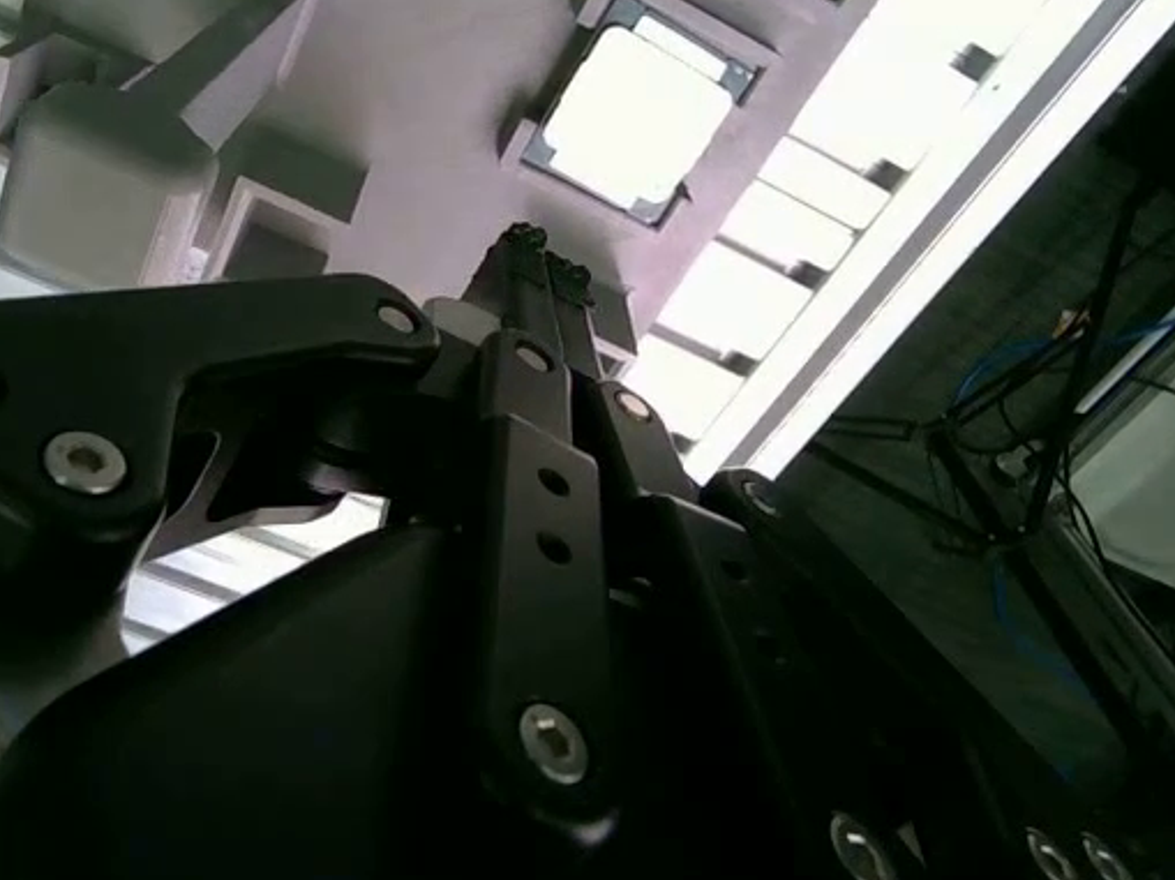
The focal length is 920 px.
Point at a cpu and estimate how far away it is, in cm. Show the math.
Location: (638, 116)
Opposite edges: (593, 195), (685, 29)
Apparent span = sqrt((685 - 593)^2 + (195 - 29)^2) = 190 px
Real span ≈ 5.2 cm
Distance = focal length * real span / apparent span = 920 * 5.2 / 190 = 25.2 cm
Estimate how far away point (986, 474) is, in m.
1.342
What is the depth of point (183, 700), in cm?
6.1
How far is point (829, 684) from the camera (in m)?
0.082
